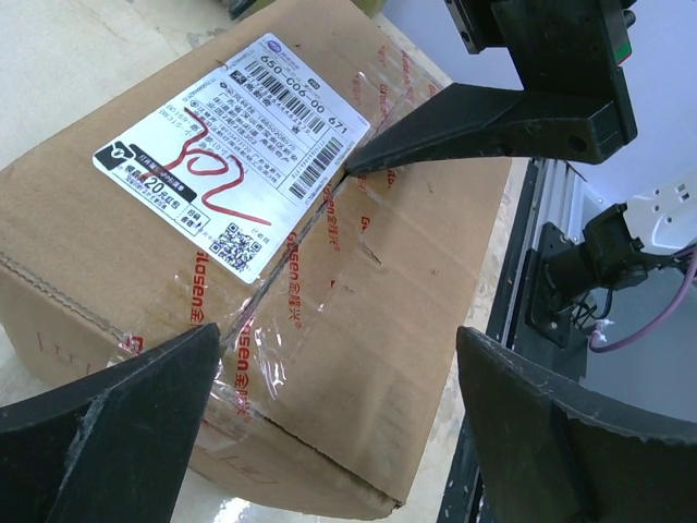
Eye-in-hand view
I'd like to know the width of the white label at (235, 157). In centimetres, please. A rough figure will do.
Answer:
Looks like 7 centimetres.
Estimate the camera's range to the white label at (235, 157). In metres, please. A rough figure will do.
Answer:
0.17 metres, roughly.
